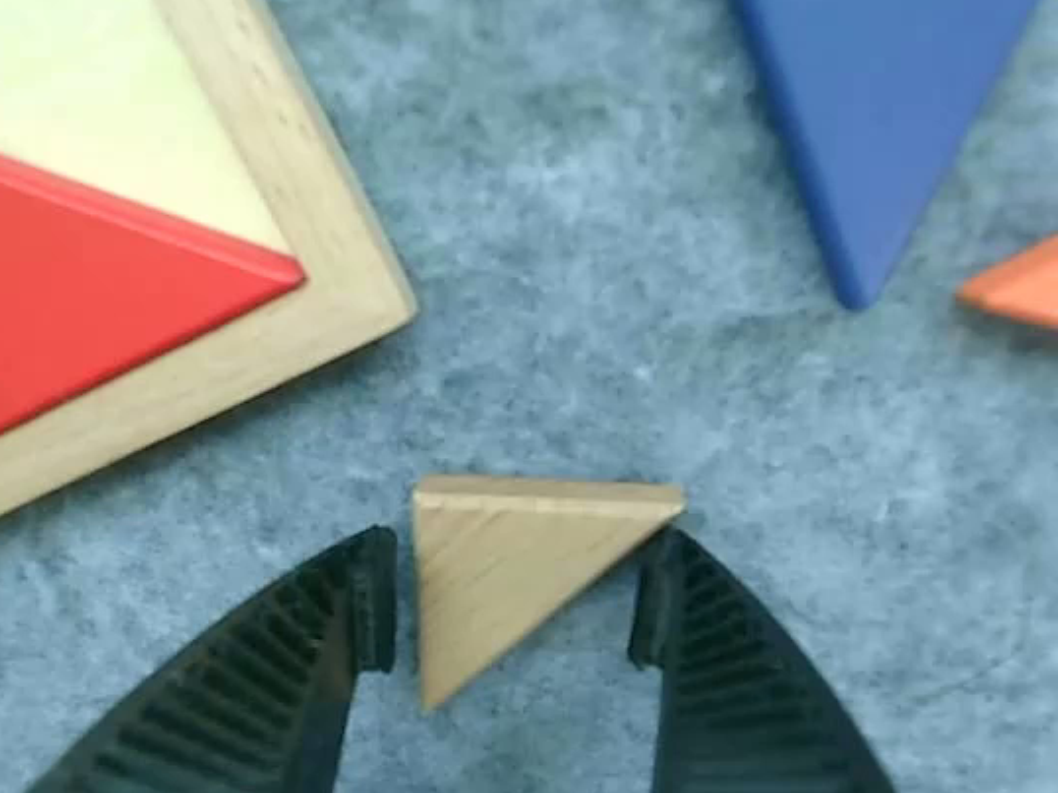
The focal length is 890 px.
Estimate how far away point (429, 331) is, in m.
0.120
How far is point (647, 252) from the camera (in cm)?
11.4
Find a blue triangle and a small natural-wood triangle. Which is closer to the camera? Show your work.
Blue triangle: pixel (885, 22), depth ≈ 9.6 cm
Small natural-wood triangle: pixel (510, 549), depth ≈ 11.9 cm
Comparison: 9.6 < 11.9
Closer to the camera: blue triangle
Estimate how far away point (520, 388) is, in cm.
12.1
